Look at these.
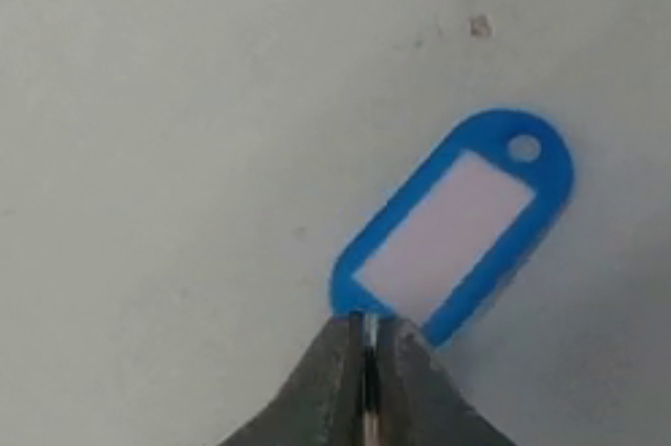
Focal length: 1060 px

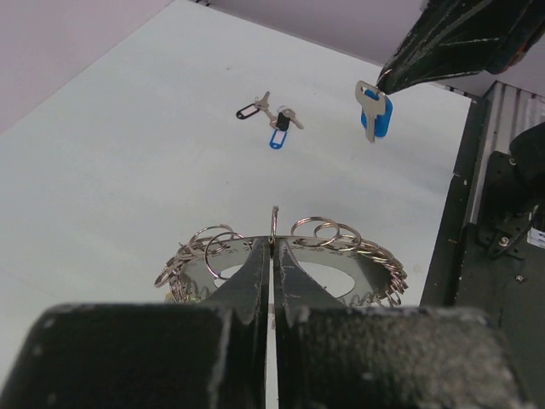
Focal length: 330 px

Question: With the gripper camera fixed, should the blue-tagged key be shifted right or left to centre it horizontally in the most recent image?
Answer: Left

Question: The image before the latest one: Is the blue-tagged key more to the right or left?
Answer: Right

